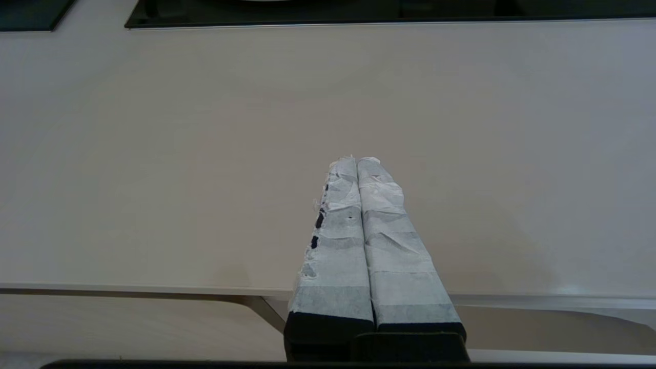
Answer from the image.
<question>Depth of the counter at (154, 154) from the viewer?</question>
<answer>~28.1 cm.</answer>
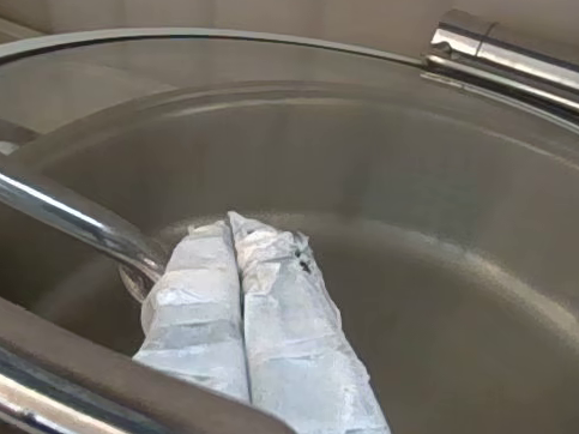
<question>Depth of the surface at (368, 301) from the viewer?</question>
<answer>~35.3 cm.</answer>
